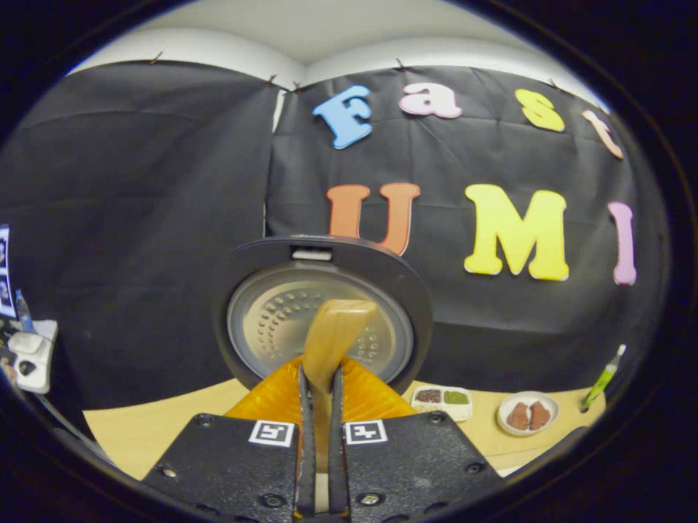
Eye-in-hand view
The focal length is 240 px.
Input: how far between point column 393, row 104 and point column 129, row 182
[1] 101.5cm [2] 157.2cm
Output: [1] 101.5cm
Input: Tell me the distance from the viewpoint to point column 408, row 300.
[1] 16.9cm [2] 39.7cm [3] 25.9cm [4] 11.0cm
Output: [1] 16.9cm
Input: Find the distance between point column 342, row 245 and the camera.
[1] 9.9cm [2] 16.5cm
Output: [2] 16.5cm
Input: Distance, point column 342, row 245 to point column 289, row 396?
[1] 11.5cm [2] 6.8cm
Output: [1] 11.5cm
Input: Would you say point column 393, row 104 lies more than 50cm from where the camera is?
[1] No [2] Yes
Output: [2] Yes
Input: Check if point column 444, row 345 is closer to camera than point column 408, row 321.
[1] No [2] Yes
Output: [1] No
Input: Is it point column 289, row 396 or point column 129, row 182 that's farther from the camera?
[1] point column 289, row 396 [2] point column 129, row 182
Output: [2] point column 129, row 182
